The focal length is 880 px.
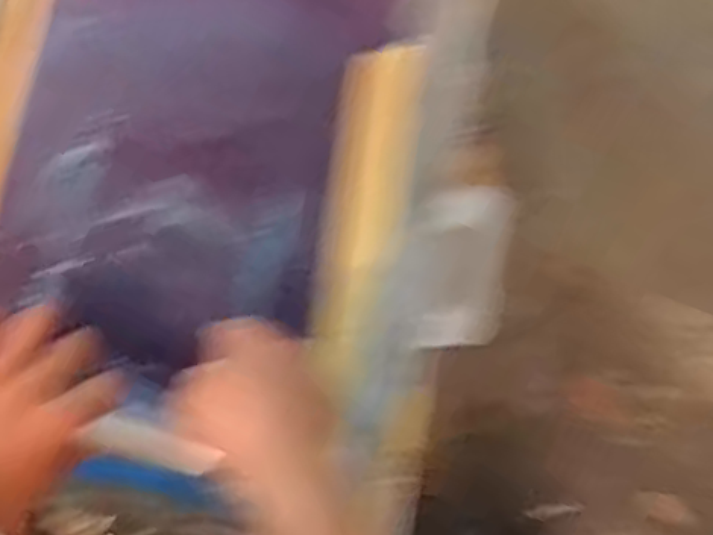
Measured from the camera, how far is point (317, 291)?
2.231 ft

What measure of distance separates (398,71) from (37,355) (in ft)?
1.29

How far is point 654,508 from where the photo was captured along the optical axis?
1401 mm

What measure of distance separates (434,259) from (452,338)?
63mm

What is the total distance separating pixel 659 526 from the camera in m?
1.39

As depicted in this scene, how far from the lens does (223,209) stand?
0.68m

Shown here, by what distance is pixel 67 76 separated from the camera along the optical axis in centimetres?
66.1

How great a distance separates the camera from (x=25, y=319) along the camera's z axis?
479 mm

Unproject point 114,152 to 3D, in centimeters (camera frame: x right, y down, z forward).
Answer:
(-18.6, -8.8, 65.9)

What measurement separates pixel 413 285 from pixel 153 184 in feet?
0.68

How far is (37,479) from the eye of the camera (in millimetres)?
447

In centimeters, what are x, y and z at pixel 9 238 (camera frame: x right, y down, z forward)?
(-25.5, -2.2, 61.4)

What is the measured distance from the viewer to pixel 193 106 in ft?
2.31

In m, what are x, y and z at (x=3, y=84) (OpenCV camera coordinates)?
(-0.268, -0.140, 0.640)

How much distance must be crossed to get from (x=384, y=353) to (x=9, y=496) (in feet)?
0.98

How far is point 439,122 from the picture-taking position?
72.1 centimetres
